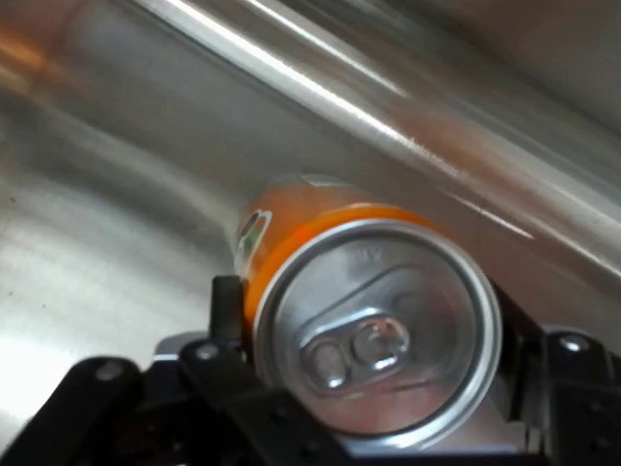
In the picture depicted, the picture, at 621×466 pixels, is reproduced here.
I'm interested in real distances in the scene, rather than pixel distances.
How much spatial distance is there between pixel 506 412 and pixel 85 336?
0.452ft

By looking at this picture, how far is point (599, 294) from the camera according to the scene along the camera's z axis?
0.787ft

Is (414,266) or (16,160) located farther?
(16,160)

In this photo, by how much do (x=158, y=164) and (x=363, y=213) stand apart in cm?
9.1

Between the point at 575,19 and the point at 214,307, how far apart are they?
0.119m

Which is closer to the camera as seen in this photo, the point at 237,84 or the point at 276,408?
the point at 276,408

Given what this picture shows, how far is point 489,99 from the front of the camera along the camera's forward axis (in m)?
0.210

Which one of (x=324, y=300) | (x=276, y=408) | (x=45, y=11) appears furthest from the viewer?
(x=45, y=11)

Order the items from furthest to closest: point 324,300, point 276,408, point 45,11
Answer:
point 45,11 > point 324,300 > point 276,408

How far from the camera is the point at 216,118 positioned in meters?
0.207

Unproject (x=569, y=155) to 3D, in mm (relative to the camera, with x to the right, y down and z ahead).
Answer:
(84, -25, 220)

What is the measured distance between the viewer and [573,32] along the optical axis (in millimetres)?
177

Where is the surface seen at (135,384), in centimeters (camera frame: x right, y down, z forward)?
(-3.2, 2.8, 11.1)

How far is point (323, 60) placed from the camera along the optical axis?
206 mm

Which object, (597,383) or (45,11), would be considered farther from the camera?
(45,11)

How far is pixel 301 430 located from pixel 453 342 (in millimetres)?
62

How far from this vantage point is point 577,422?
3.83 inches

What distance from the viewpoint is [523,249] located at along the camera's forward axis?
9.13 inches

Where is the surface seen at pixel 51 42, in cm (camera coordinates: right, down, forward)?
(-8.0, -5.9, 18.9)

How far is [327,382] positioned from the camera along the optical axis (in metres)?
0.143

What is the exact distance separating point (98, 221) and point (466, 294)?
4.83 inches

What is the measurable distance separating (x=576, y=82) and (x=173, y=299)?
142 mm

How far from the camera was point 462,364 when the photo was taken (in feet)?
0.474
